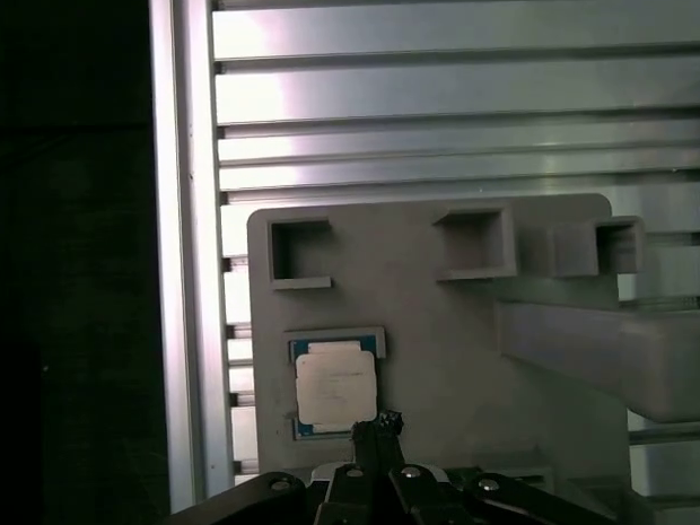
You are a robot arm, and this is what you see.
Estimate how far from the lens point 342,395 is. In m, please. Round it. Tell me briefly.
Looks like 0.24 meters.
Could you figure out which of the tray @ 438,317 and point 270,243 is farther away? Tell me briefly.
The tray @ 438,317, I'd say.
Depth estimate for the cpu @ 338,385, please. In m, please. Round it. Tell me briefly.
It's roughly 0.24 meters from the lens.
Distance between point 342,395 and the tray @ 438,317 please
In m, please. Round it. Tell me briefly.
Around 0.07 meters.
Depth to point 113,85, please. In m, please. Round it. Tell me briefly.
Approximately 1.11 meters.
